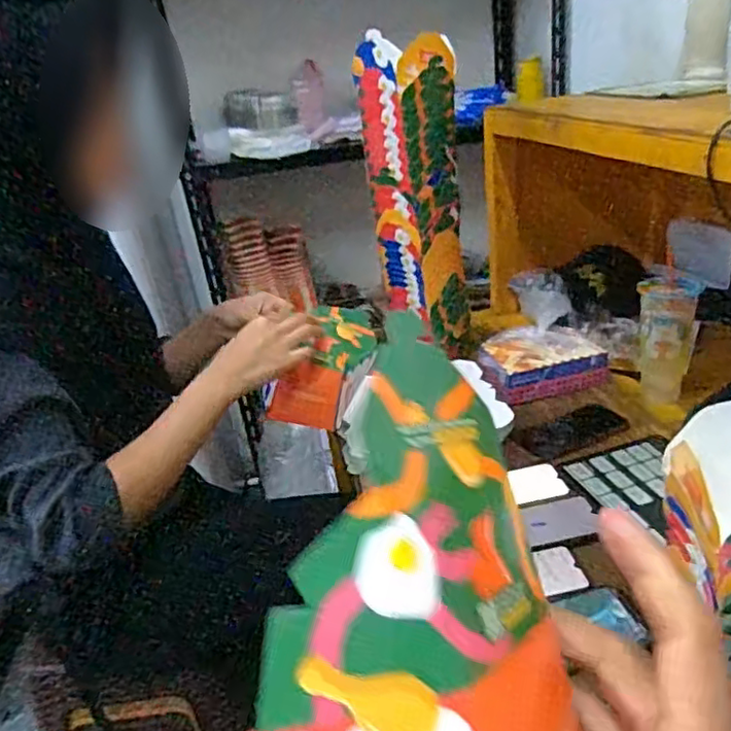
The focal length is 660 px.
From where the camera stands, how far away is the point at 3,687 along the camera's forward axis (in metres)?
1.464

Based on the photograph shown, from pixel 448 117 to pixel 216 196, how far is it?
871mm

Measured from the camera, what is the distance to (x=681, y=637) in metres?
0.206

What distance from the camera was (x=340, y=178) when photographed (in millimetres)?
1930

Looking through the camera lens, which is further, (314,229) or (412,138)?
(314,229)

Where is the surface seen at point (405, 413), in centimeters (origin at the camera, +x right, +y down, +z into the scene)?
(1.4, 1.7, 23.3)

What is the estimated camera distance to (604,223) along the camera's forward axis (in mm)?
1342

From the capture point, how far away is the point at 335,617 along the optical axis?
19.7cm

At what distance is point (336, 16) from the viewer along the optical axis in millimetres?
1813

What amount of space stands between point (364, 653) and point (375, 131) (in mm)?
927

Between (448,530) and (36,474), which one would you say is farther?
(36,474)

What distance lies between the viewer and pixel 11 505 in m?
0.654

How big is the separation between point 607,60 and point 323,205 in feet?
2.699

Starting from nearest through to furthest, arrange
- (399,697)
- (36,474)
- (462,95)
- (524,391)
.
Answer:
(399,697) < (36,474) < (524,391) < (462,95)

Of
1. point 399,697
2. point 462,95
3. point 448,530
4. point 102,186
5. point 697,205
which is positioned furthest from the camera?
point 462,95

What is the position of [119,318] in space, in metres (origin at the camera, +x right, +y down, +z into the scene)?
(-0.265, -0.048, 0.748)

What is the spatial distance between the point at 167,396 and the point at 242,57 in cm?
126.3

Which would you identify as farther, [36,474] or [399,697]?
[36,474]

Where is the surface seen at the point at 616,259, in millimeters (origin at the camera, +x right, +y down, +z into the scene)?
(460, -190, 1209)

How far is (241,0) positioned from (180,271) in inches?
25.51

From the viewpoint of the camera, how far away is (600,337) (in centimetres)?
112.6

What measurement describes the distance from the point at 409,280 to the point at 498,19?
1203mm

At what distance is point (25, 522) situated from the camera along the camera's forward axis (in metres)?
0.654
